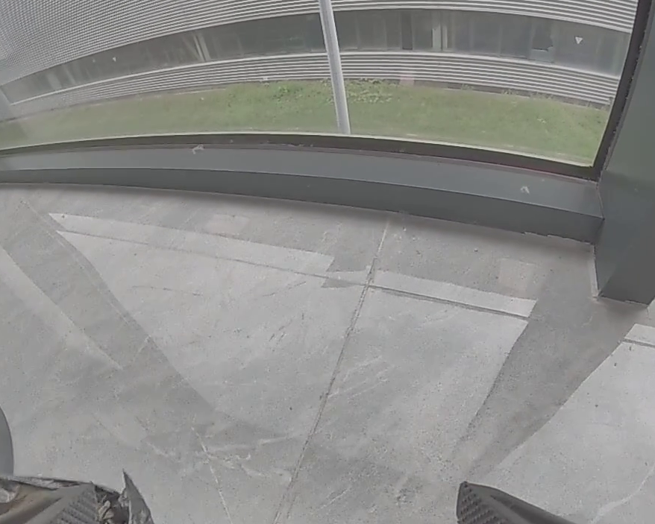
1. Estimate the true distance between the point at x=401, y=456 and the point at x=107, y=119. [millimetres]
~762 millimetres
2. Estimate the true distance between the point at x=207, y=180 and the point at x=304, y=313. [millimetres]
~293 millimetres
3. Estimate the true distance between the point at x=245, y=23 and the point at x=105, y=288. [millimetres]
~425 millimetres
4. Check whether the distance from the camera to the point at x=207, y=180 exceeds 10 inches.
yes
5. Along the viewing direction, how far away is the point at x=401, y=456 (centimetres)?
32.0 centimetres from the camera.
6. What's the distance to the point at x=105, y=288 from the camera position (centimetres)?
50.0 centimetres.
